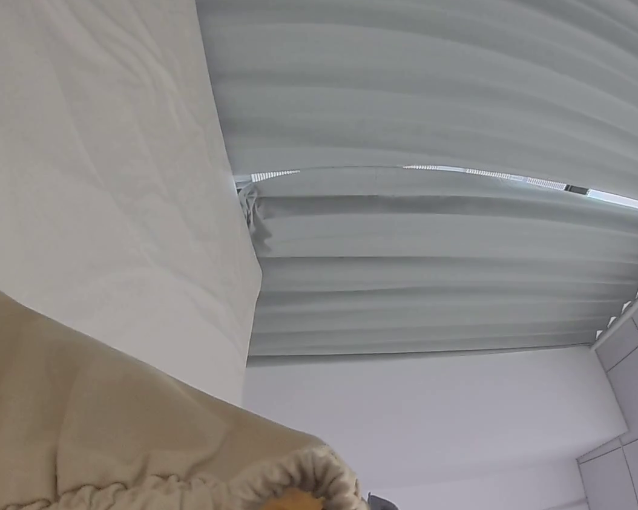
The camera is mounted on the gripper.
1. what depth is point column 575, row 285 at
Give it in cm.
157.5cm
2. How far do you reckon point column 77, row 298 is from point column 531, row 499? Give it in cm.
311.4cm
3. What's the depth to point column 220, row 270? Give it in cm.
106.0cm
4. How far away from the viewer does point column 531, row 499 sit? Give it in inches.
66.7in
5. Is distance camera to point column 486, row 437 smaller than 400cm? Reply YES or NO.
YES
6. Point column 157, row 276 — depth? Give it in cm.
65.9cm
